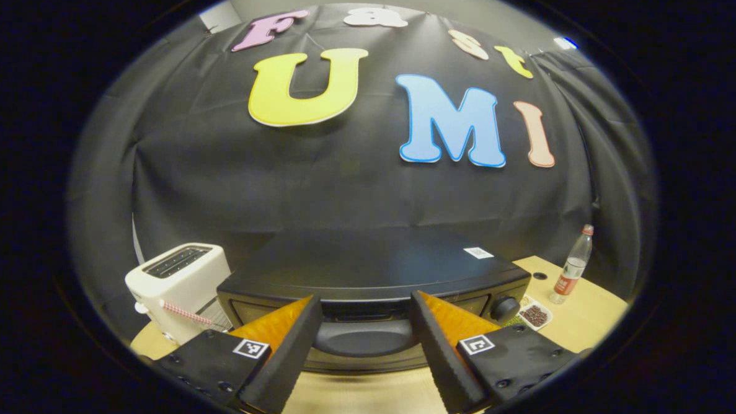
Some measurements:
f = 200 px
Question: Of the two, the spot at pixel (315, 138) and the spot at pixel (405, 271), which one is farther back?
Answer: the spot at pixel (315, 138)

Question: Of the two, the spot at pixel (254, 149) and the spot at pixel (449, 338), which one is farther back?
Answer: the spot at pixel (254, 149)

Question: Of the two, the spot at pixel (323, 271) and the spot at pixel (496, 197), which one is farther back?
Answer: the spot at pixel (496, 197)

